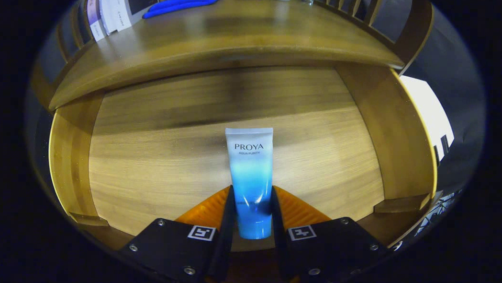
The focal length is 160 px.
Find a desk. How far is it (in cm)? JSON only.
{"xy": [228, 40], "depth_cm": 11.4}
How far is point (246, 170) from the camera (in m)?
0.123
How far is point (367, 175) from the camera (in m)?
0.171
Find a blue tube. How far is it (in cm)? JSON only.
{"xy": [250, 174], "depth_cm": 12.3}
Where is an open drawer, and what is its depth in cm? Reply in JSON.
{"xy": [142, 155], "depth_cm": 17.5}
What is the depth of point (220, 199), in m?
0.113
